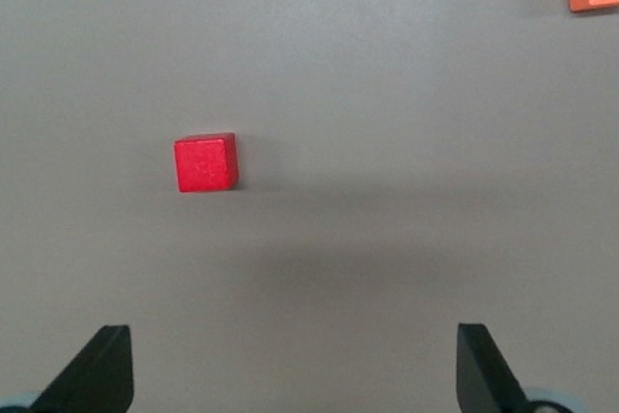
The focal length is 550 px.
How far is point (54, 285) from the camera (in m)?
0.587
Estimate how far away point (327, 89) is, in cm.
55.3
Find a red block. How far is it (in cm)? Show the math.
Location: (204, 157)
Edge pixels: (203, 136), (208, 190)
Size in pixels = √((208 − 203)² + (190 − 136)²) = 54 px
Physical size ≈ 5.1 cm
Distance = focal length × physical size / size in pixels = 550 × 5.1 / 54 = 51.9 cm
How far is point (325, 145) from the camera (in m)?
0.559
